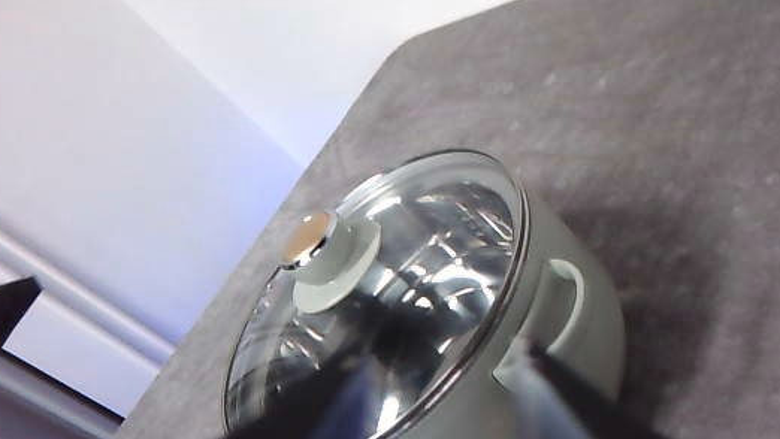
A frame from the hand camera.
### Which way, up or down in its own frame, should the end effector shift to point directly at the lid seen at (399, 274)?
Down.

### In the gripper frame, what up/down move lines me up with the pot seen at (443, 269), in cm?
14.5 centimetres down.

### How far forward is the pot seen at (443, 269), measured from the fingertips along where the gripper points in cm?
34.7 centimetres.

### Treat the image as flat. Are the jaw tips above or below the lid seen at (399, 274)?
Below.

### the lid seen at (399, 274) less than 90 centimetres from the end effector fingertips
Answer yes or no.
Yes.

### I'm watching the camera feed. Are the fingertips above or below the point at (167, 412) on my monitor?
Above.

